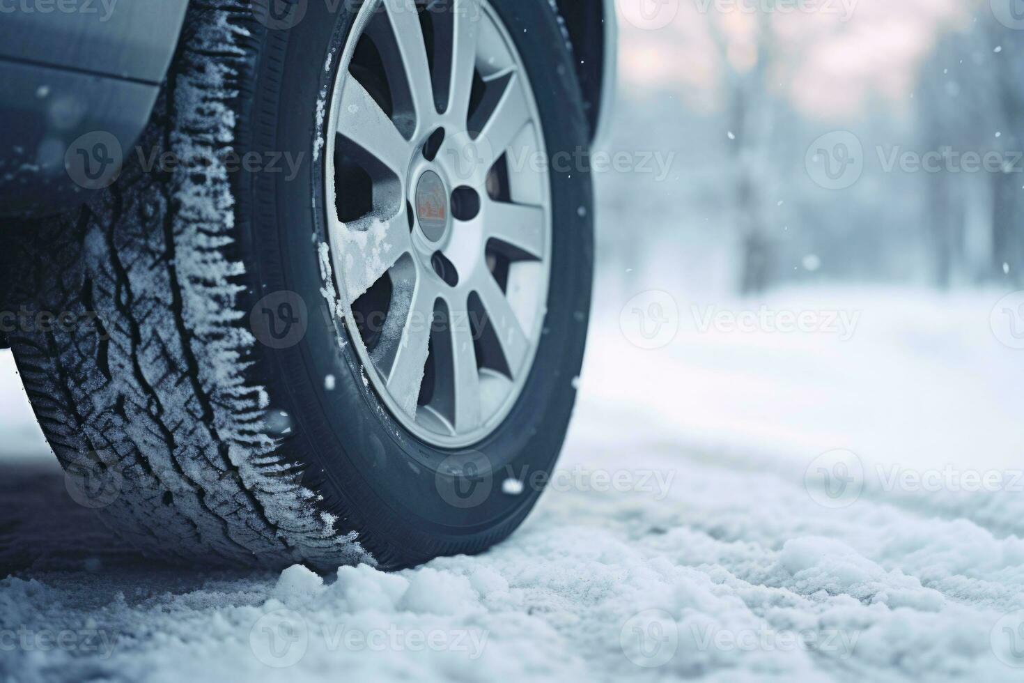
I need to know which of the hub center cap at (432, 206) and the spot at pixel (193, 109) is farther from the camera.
The hub center cap at (432, 206)
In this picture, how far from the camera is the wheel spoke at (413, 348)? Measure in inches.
42.6 inches
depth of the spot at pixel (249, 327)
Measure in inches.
35.4 inches
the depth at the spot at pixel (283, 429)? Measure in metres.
0.919 metres
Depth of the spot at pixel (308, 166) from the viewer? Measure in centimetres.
94.9 centimetres
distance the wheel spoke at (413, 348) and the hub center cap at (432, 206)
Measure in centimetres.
14.9 centimetres
